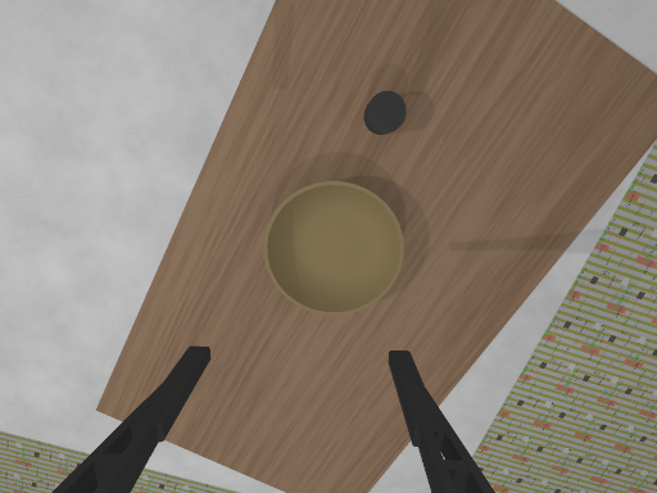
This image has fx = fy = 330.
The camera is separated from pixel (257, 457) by 35 centimetres.
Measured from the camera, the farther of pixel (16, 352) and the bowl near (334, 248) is pixel (16, 352).
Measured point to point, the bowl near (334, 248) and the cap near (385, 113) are 11 centimetres apart.
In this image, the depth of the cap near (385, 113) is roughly 23 centimetres.
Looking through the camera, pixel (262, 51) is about 24 centimetres away.
